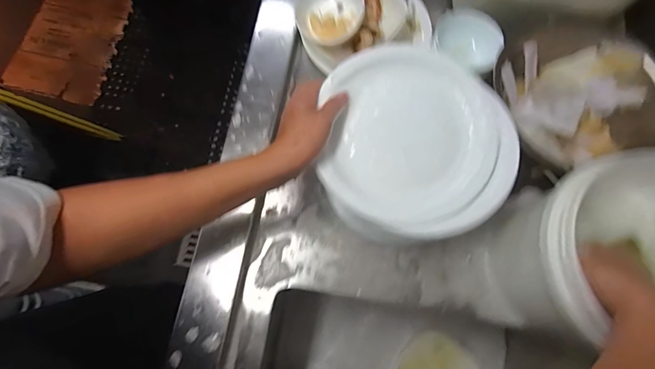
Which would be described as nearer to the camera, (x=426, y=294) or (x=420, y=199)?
(x=420, y=199)

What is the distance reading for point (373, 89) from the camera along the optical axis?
471 millimetres

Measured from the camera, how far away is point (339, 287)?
539mm

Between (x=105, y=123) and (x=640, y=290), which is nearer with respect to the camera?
(x=640, y=290)

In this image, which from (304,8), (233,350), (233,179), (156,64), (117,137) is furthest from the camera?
(156,64)

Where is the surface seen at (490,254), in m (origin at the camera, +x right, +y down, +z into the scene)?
(0.242, 0.103, 0.544)

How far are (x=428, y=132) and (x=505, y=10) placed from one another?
0.313 m

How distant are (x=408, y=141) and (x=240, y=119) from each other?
0.277 m

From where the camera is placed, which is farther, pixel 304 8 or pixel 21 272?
pixel 304 8

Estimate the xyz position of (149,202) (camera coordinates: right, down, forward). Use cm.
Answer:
(-18.0, 1.8, 36.5)

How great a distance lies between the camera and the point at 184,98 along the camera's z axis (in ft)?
5.230

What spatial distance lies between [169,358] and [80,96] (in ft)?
5.036

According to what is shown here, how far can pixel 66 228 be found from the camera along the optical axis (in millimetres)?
332

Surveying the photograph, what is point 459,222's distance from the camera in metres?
0.431

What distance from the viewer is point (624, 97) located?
0.560 m

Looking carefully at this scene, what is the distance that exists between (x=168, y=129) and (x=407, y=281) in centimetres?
132.4

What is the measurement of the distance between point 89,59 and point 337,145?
1.704m

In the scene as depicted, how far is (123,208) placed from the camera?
355mm

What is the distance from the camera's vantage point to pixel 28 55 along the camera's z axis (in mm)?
1632

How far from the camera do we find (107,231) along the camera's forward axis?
350mm

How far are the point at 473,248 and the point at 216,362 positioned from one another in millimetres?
402

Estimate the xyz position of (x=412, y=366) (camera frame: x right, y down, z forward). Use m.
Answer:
(0.180, 0.383, 0.784)

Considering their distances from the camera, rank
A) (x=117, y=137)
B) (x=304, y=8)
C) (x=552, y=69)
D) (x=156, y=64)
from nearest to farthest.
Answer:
(x=304, y=8)
(x=552, y=69)
(x=117, y=137)
(x=156, y=64)
